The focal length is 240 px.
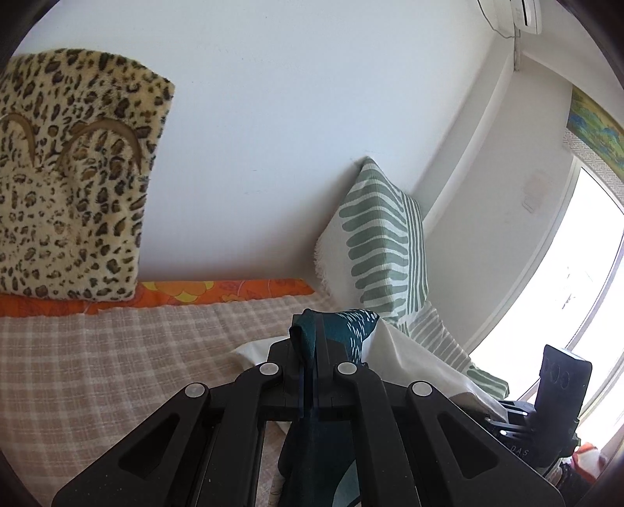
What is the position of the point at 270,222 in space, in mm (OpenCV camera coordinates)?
(-91, -91, 591)

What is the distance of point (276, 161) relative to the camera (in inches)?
19.36

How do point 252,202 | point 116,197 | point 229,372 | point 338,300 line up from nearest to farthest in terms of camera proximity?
point 116,197
point 229,372
point 252,202
point 338,300

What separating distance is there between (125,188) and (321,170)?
0.470 meters

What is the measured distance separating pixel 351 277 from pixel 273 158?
0.401 metres

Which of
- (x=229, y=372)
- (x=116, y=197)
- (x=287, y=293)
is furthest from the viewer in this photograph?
(x=287, y=293)

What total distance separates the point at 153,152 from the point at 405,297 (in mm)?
888

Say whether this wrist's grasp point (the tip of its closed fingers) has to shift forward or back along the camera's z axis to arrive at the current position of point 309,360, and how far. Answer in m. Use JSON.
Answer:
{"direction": "back", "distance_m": 0.042}

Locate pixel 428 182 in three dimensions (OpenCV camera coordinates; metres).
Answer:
(0.596, -0.373, 1.027)

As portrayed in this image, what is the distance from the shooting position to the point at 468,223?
3.804 feet

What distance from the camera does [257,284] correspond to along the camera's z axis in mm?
572

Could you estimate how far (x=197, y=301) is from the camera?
0.413 meters

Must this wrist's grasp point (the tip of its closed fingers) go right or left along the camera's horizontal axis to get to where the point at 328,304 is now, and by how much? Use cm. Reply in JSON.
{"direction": "right", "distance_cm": 5.7}

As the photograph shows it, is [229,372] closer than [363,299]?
Yes

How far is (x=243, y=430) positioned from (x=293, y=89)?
51.6 cm

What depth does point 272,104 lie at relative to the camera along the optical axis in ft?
1.284

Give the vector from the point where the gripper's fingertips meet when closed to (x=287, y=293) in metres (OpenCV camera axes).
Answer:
(-0.051, 0.054, 0.485)

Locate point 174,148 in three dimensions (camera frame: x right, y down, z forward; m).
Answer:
(-0.222, -0.185, 0.327)

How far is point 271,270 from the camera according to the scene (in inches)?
27.64

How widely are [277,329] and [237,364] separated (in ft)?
0.448

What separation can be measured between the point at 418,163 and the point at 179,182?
0.953 metres

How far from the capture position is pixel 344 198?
2.415ft

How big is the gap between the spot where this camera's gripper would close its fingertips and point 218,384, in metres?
0.245

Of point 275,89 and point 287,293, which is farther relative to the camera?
point 287,293

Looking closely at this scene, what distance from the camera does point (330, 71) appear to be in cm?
40.7

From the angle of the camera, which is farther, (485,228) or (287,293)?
(485,228)

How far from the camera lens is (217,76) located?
0.288m
